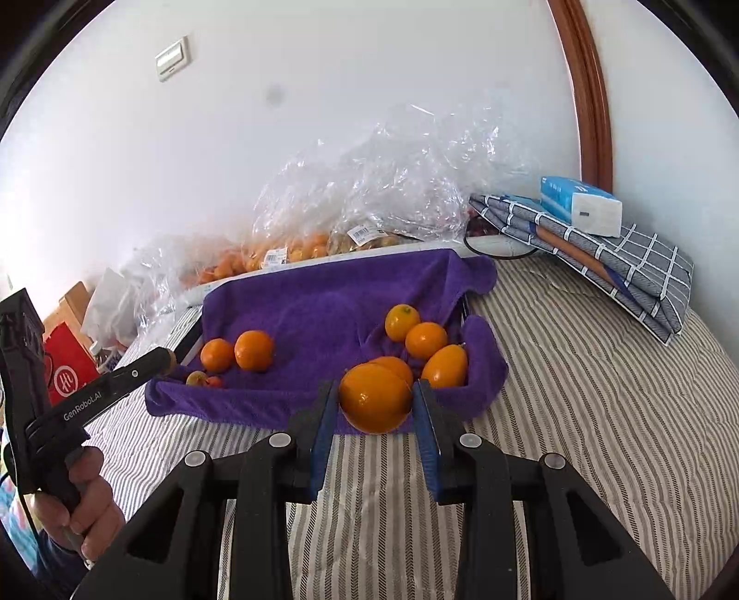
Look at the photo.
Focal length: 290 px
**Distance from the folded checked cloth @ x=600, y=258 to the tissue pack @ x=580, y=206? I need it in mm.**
112 millimetres

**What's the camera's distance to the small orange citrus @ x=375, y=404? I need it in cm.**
11.4 centimetres

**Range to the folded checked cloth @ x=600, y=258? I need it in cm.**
22.2 centimetres

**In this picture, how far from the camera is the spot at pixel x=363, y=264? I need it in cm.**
35.1 centimetres

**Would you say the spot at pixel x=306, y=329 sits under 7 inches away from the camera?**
No

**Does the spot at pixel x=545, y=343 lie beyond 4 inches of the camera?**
Yes

